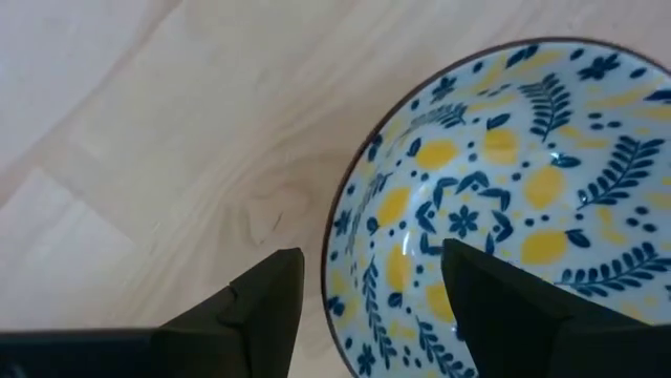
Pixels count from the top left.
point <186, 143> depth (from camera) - 14 cm.
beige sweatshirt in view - No.
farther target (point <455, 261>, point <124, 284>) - Point <124, 284>.
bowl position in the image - <503, 200>
